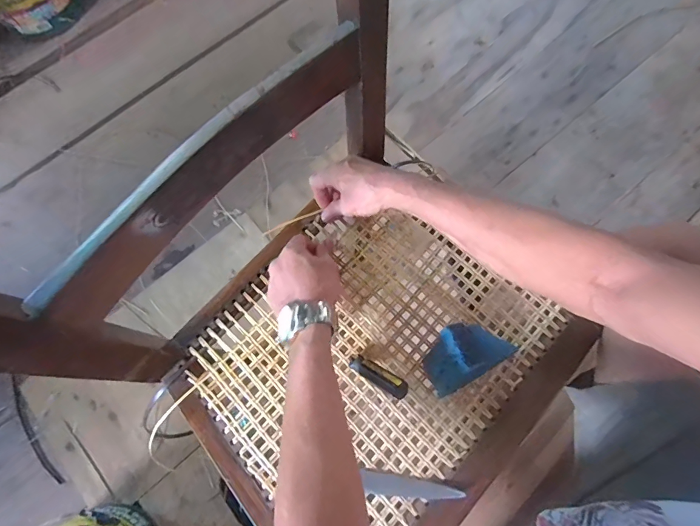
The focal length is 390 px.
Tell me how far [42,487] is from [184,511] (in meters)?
0.317

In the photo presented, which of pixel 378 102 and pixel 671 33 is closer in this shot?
pixel 378 102

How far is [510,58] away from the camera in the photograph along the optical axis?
3.688ft

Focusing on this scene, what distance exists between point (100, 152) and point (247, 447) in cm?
100.6

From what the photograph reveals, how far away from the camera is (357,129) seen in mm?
500

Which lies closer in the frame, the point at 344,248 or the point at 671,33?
the point at 344,248

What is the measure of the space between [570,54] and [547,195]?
0.444 meters

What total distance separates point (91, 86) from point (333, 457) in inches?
54.01

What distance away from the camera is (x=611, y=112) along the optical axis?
3.484 feet

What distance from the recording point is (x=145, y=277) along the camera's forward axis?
3.296 feet

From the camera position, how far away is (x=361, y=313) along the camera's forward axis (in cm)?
50.5

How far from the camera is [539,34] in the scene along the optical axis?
1.193 metres

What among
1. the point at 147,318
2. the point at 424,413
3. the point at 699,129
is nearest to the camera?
the point at 424,413

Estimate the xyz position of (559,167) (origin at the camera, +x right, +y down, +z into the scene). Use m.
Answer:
(0.548, -0.248, 1.018)

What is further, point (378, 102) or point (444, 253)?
point (444, 253)

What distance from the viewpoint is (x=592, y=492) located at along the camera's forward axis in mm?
488

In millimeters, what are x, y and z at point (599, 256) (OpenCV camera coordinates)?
(217, -6, 338)

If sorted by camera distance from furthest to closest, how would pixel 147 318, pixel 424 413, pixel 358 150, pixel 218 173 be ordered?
pixel 147 318 > pixel 358 150 > pixel 424 413 > pixel 218 173

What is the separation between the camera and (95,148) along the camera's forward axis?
1084mm

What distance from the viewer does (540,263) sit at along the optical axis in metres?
0.373

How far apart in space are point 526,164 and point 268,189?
0.690m

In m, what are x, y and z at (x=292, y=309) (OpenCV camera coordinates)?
(-0.061, 0.049, 0.413)

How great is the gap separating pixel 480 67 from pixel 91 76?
1.183 m
